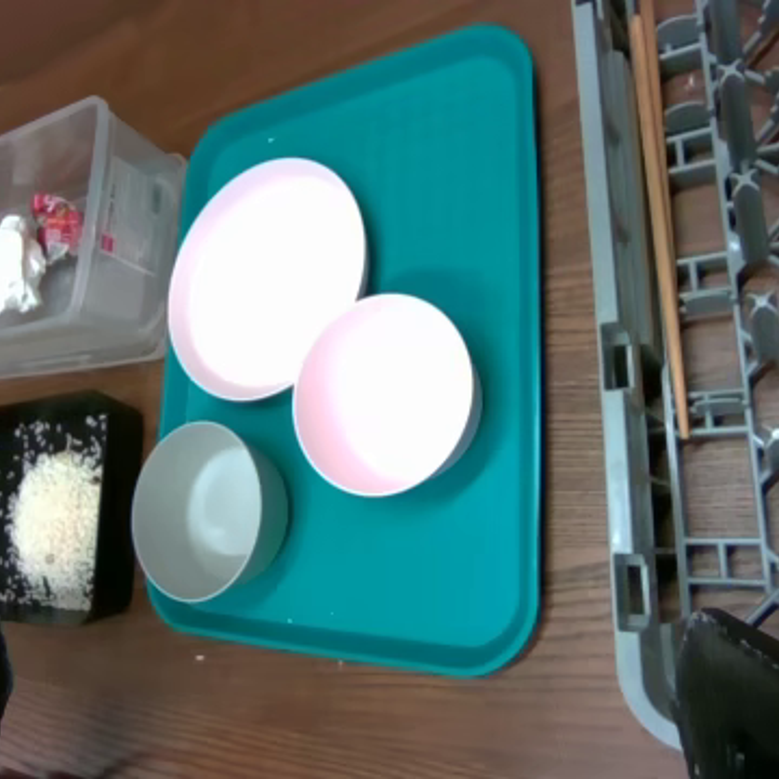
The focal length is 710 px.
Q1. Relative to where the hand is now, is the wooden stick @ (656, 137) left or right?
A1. Right.

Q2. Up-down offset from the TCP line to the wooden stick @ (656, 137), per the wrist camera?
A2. Up: 37 millimeters.

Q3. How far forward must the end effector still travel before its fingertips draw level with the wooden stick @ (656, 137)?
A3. Approximately 329 millimeters.

